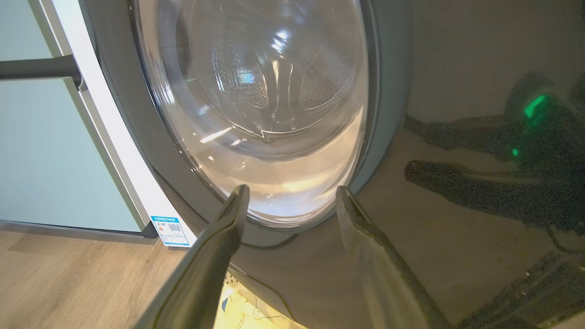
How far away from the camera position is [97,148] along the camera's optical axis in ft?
1.37

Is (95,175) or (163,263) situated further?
(163,263)

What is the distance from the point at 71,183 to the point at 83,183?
0.04m

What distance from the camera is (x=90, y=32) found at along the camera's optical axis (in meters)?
0.27

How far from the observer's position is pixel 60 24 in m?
0.30

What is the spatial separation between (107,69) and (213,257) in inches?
13.96

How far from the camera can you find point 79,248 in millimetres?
631

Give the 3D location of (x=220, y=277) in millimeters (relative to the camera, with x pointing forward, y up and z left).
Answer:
(73, -38, 23)

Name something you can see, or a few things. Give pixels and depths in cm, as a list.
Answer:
- blue sticker (169, 230): 55.5 cm

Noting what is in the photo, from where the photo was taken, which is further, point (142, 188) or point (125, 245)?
point (125, 245)

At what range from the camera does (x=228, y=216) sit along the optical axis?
0.273ft

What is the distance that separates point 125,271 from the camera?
574 mm

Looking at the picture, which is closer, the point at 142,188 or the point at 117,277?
the point at 142,188

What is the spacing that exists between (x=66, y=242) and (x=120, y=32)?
72.0cm

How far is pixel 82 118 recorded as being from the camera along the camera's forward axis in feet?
1.24

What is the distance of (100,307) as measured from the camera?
49.9cm

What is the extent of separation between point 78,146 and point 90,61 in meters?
0.19

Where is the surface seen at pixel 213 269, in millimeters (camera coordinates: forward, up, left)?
(69, -34, 24)
